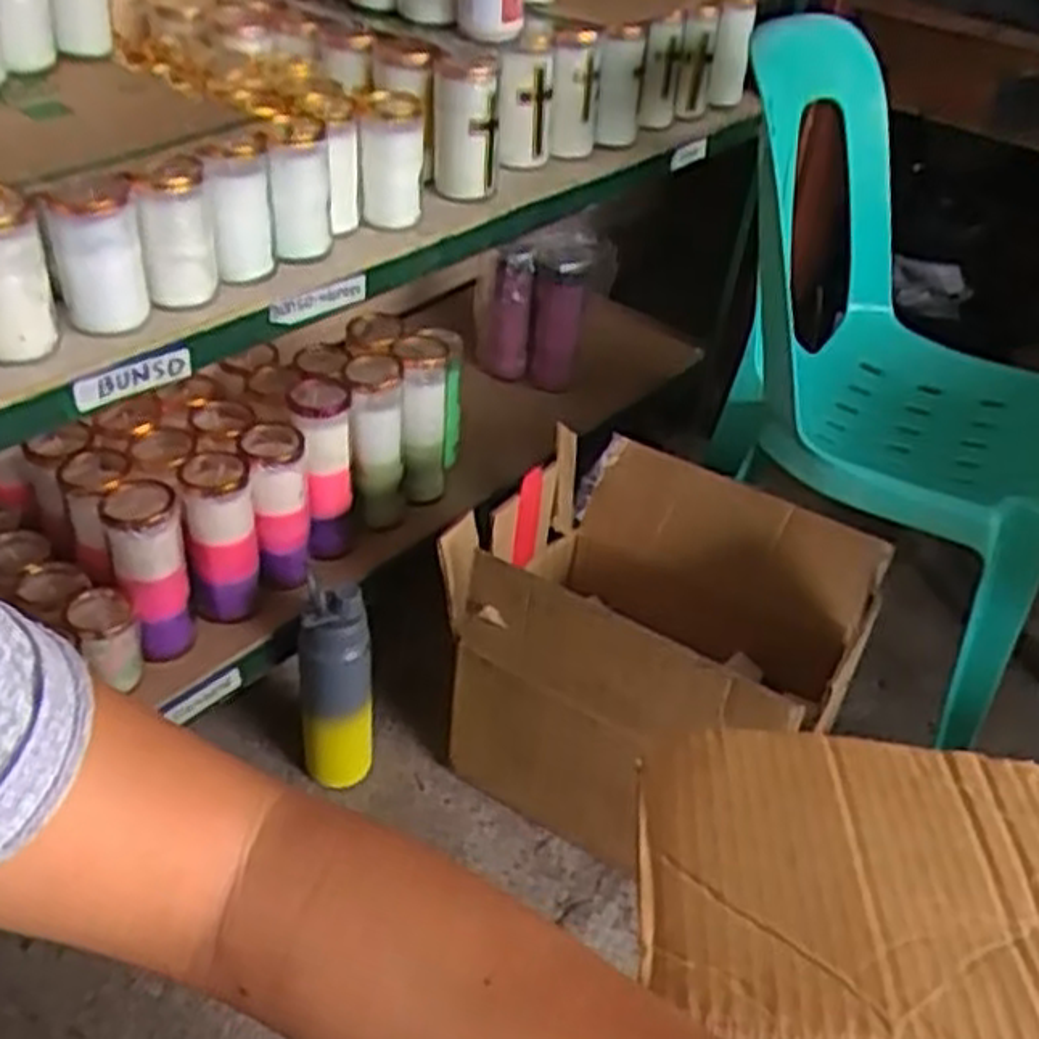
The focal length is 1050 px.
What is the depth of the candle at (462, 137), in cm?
116.4
